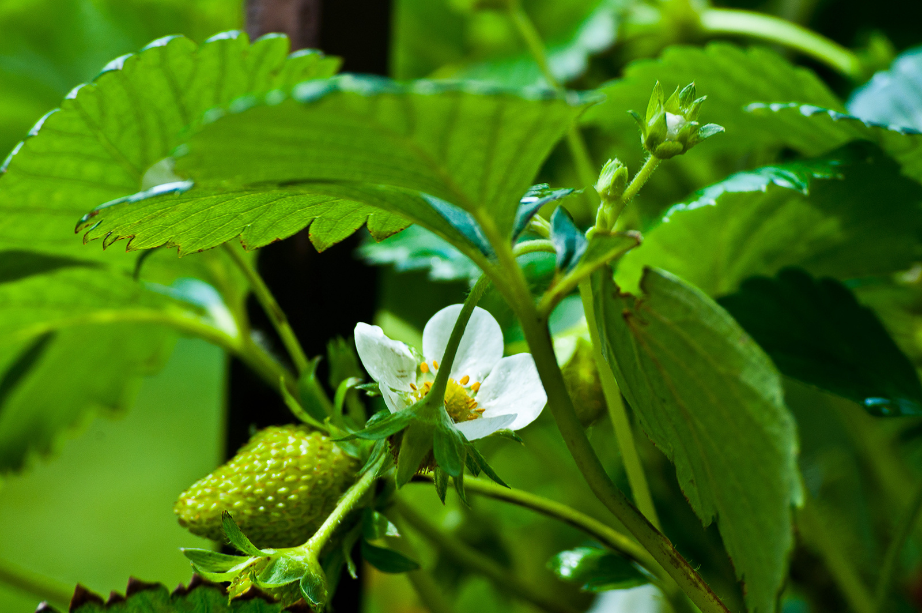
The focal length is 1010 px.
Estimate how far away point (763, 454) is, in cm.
10.7
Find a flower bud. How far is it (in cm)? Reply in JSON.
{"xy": [673, 123], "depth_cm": 12.2}
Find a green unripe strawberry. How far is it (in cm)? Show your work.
Pixel: (271, 488)
Endpoints: (179, 520), (356, 459)
Size in pixels = √((356 - 179)² + (520 - 459)²) = 187 px
True size ≈ 2.6 cm
Depth = focal length · true size / size in pixels = 1010 · 2.6 / 187 = 14.0 cm
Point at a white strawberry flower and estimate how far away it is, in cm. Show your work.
Pixel: (469, 375)
Endpoints: (355, 343), (547, 401)
Size in pixels = √((547 - 355)² + (401 - 343)²) = 201 px
True size ≈ 2.8 cm
Depth = focal length · true size / size in pixels = 1010 · 2.8 / 201 = 14.1 cm
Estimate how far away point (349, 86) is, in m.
0.095
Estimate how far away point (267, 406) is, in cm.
20.5
